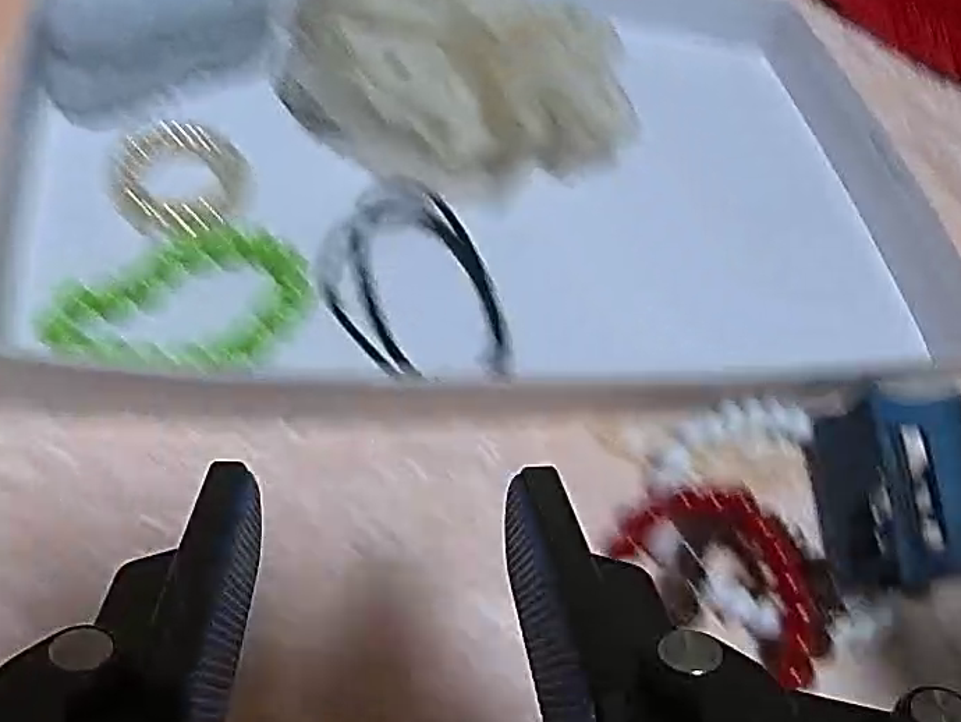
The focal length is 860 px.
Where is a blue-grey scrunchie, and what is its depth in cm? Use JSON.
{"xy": [142, 34], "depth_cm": 24.6}
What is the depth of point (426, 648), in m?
0.188
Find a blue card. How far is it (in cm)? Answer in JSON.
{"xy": [904, 489], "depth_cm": 21.5}
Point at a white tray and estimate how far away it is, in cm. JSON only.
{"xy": [873, 200], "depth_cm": 32.8}
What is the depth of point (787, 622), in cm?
19.9
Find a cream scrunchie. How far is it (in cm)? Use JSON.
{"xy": [474, 74], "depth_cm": 26.4}
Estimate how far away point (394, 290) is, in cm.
24.8
